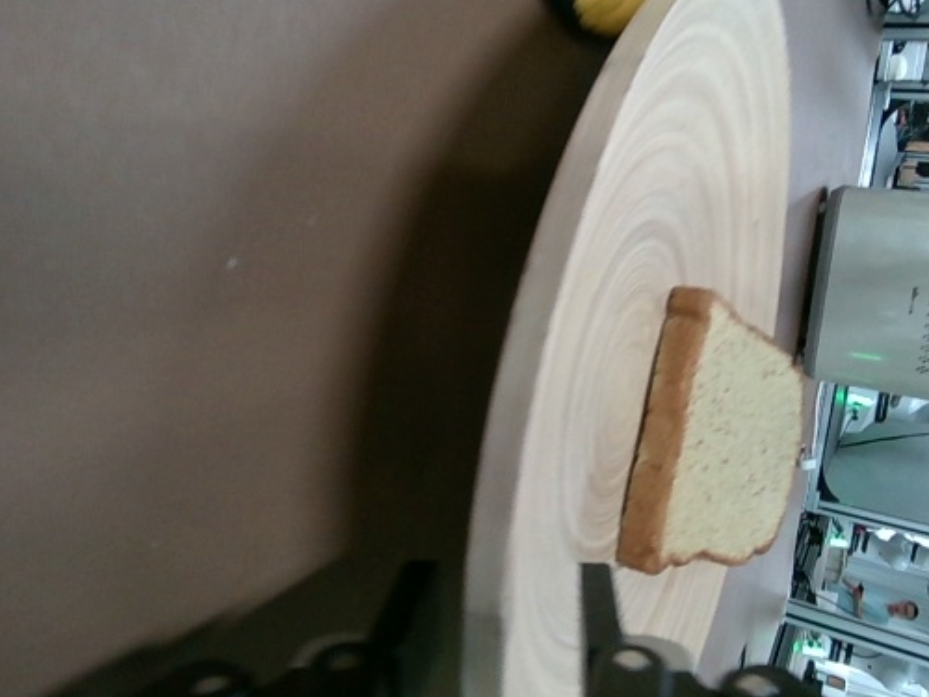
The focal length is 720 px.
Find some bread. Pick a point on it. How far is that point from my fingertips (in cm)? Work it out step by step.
Where the fingertips would meet: at (508, 603), depth ≈ 16.4 cm
Bread: at (716, 435), depth ≈ 30.6 cm
Ahead = object depth - fingertip depth = 30.6 - 16.4 = 14.2 cm
Right of the fingertips ≈ 7.9 cm
Down from the fingertips ≈ -1.8 cm
Distance = sqrt(ahead^2 + right^2 + down^2) = sqrt(14.2^2 + 7.9^2 + (-1.8)^2) = 16.3 cm
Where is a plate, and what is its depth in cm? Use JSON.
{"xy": [641, 249], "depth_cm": 24.6}
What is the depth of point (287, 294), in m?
0.128
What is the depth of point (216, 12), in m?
0.106
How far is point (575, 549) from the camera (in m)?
0.232
